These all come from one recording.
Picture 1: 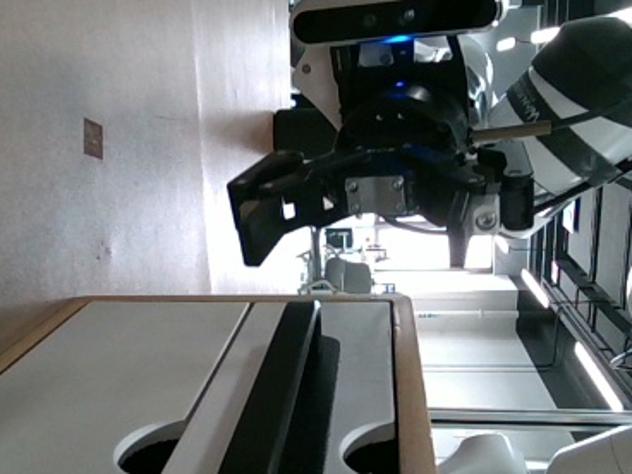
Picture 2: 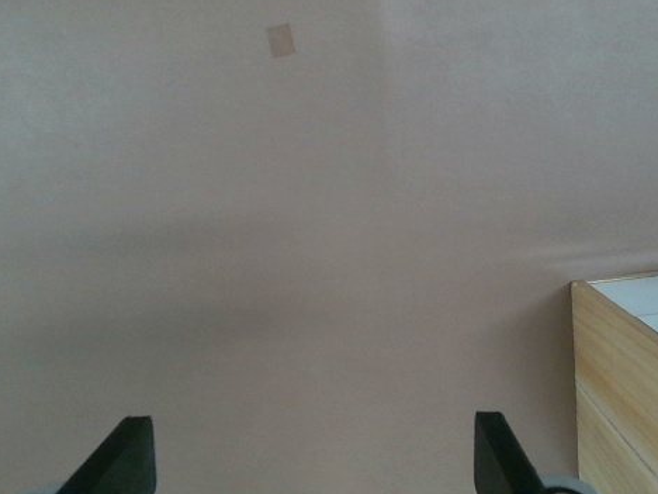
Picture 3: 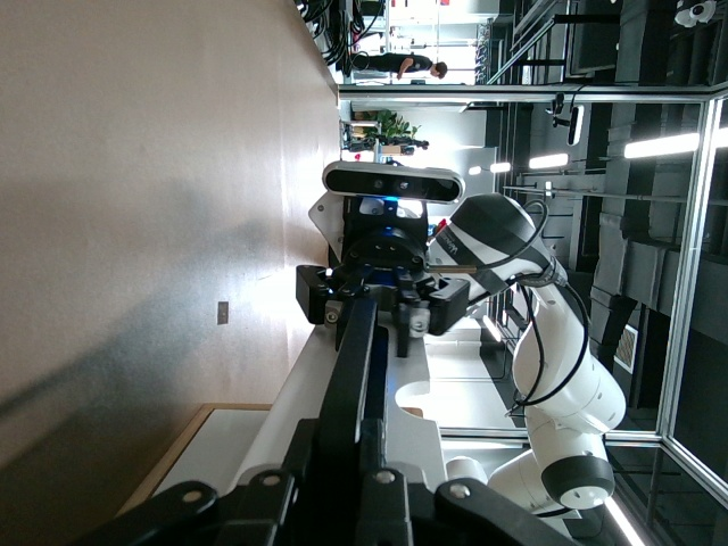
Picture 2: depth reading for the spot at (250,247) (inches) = 23.5
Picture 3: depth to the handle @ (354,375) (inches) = 6.5
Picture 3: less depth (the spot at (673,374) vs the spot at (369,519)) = spot at (369,519)
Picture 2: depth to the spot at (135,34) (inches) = 21.8
